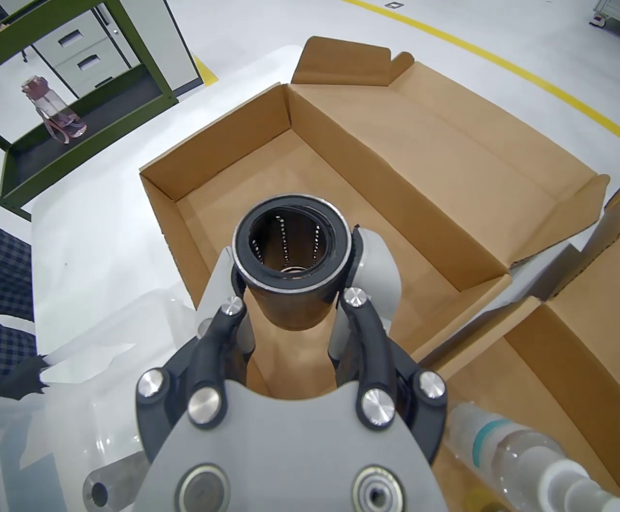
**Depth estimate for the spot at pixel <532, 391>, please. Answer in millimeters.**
The spot at pixel <532, 391> sits about 175 mm away.

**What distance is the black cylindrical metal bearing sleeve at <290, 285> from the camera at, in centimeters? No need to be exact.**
It's 9 cm away.

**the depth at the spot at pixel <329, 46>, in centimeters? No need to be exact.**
Its depth is about 28 cm.

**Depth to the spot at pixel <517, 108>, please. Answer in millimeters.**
Depth: 1056 mm.

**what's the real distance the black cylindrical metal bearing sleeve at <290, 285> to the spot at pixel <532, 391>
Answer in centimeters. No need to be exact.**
About 24 cm apart.

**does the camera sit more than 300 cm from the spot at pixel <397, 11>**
No

